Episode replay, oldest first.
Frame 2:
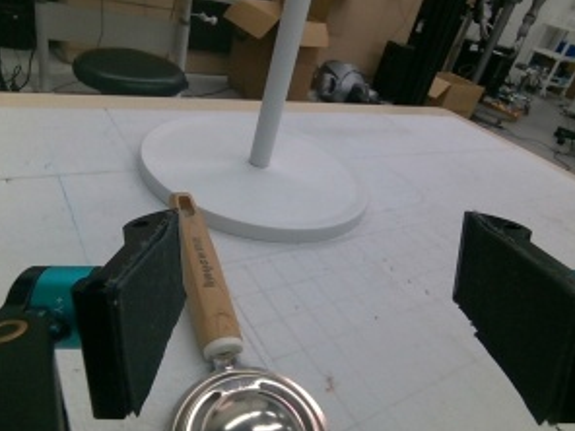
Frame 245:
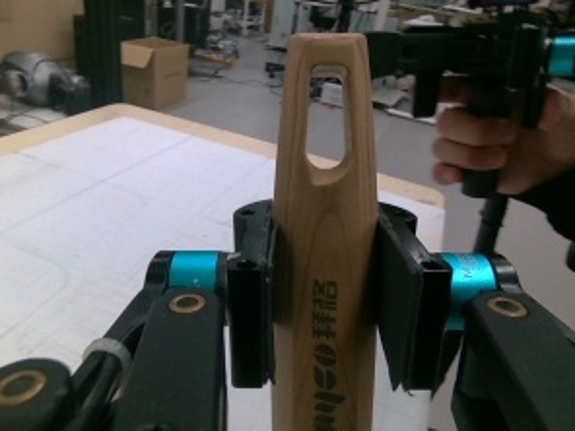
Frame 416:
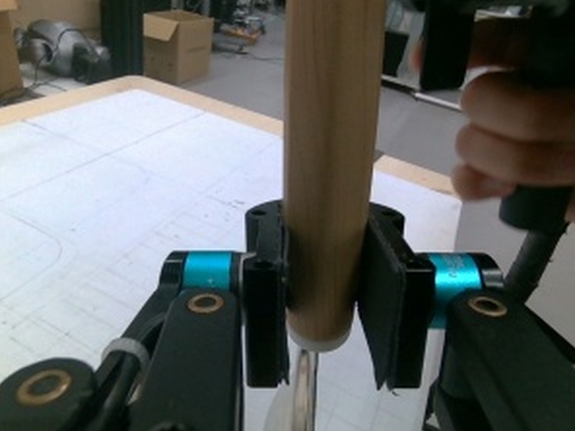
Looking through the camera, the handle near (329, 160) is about 8.2 cm away.
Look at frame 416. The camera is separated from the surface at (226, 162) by 48.8 cm.
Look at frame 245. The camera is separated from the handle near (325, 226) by 7.6 cm.
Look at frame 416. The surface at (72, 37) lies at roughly 221.7 cm from the camera.
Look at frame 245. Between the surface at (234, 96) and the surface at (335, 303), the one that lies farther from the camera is the surface at (234, 96).
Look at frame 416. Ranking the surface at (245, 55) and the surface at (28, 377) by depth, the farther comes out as the surface at (245, 55).
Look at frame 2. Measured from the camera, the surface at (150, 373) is 7.8 cm away.
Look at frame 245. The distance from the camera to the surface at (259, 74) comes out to 392.5 cm.
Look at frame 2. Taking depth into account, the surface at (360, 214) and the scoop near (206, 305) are 17.6 cm apart.
